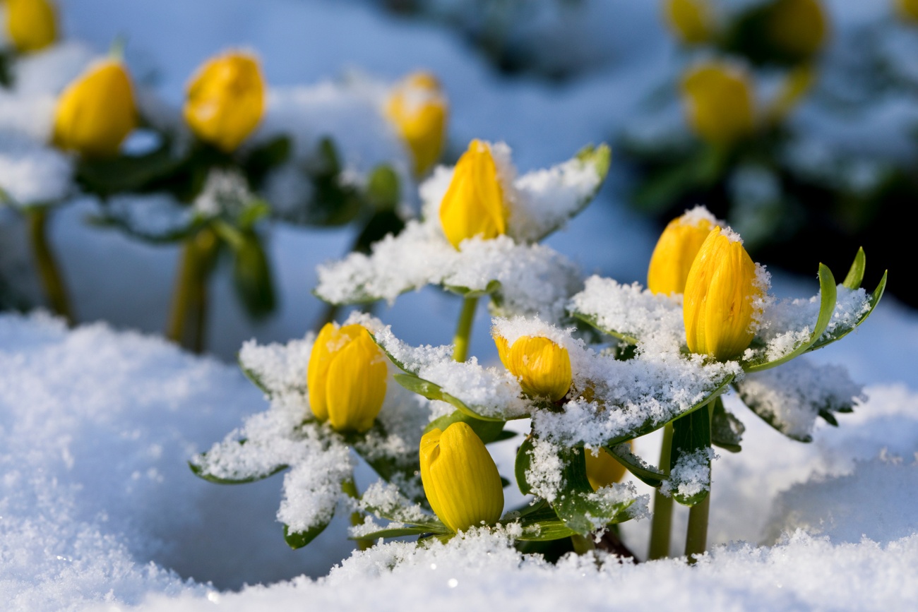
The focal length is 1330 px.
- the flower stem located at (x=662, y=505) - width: 0.3cm.
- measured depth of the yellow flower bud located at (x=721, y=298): 21.2cm.
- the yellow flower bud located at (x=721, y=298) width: 1.2cm.
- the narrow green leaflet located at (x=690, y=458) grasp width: 0.6cm.
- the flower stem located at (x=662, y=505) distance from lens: 23.7cm.
